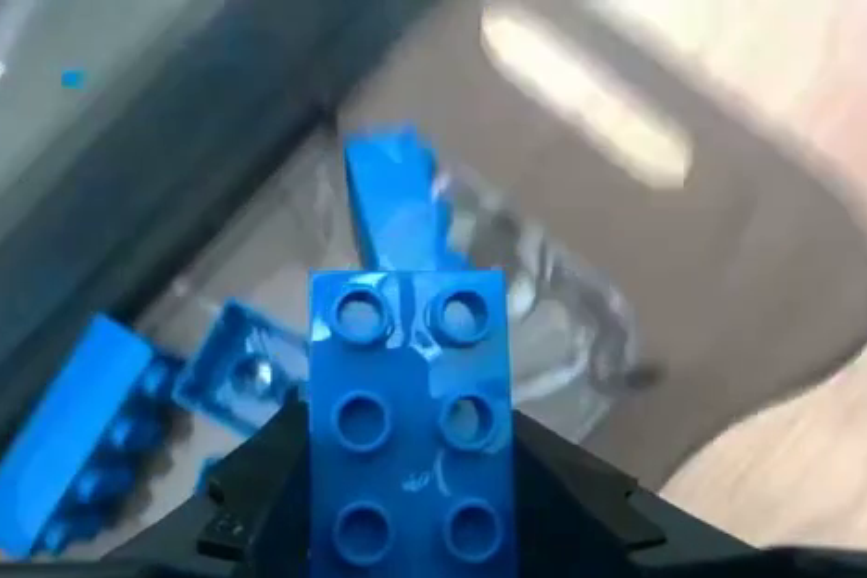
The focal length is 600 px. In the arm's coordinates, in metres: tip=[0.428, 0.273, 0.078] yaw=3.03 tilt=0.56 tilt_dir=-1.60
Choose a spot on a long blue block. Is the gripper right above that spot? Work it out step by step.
Long blue block: at (410, 436)
Where the gripper would land: (403, 443)
Gap right in the picture ≈ 0.000 m
Gap up in the picture ≈ 0.000 m
Picture right, in the arm's axes = (cos(yaw), sin(yaw)) = (cos(3.03), sin(3.03)) = (-0.994, 0.111)
Picture up, in the arm's axes = (-sin(yaw), cos(yaw)) = (-0.111, -0.994)
Move = gap right × picture right + gap up × picture up = 0.000 × (-0.994, 0.111) + 0.000 × (-0.111, -0.994) = (0.000, 0.000) m
New position = tip + move = (0.428, 0.273) + (0.000, 0.000) = (0.428, 0.273) m
Length of the move = √(0.000² + 0.000²) = 0.000 m
Lined up (within 0.02 m)? 0.000 < 0.02, so yes
